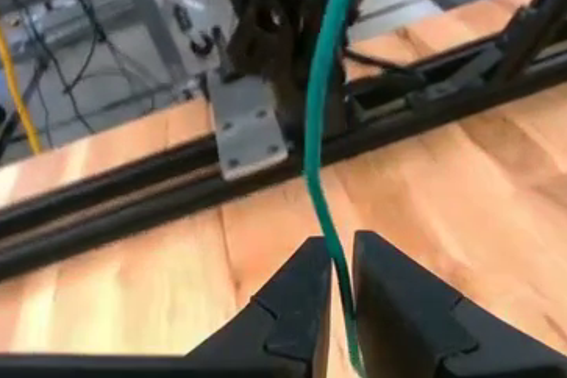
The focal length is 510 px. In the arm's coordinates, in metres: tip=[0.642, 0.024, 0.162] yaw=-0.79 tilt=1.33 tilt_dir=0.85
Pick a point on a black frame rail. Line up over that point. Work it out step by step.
Black frame rail: at (136, 186)
Going straight down, the gripper lands: below the image
Gap right in the image ~ -0.188 m
Gap up in the image ~ 0.257 m
Image right, in the arm's axes = (cos(yaw), sin(yaw)) = (cos(-0.79), sin(-0.79)) = (0.704, -0.710)
Image up, in the arm's axes = (-sin(yaw), cos(yaw)) = (0.710, 0.704)
Move = gap right * image right + gap up * image up = -0.188 * (0.704, -0.710) + 0.257 * (0.710, 0.704) = (0.050, 0.314) m
New position = tip + move = (0.642, 0.024) + (0.050, 0.314) = (0.692, 0.338) m
Distance to move = sqrt(0.050**2 + 0.314**2) = 0.318 m
Lined up before moving (within 0.02 m)? 0.318 >= 0.02, so no
